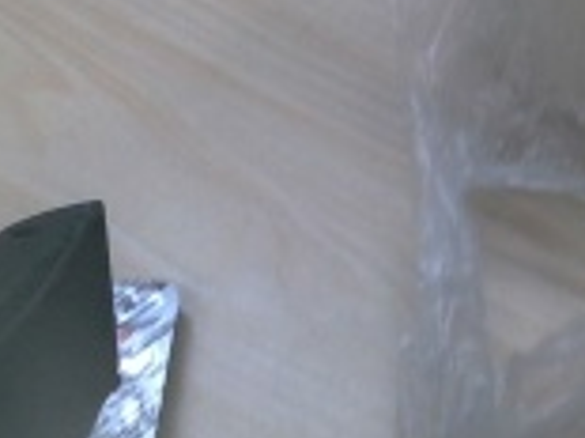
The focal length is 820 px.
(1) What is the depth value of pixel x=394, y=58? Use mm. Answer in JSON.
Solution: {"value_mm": 251}
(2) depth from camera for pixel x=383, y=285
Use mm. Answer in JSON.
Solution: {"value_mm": 204}
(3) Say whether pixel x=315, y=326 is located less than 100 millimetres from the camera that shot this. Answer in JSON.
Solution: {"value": false}
